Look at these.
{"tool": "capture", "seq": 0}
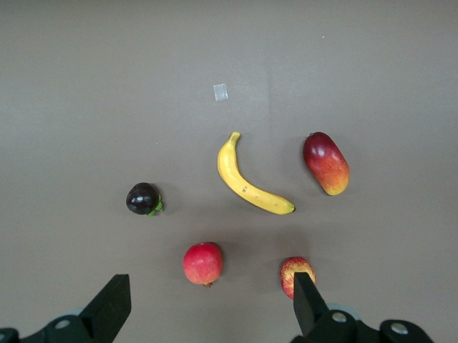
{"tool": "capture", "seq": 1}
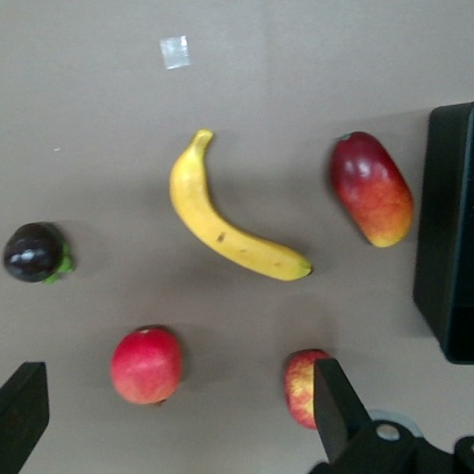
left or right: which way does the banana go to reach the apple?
Left.
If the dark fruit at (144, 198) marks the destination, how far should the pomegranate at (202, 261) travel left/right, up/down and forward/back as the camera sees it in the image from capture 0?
Left by 11 cm; up by 12 cm; forward by 1 cm.
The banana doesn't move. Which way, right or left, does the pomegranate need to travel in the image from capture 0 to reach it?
Right.
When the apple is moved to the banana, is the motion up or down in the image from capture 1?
Up.
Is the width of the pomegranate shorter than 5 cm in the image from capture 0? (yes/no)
No.
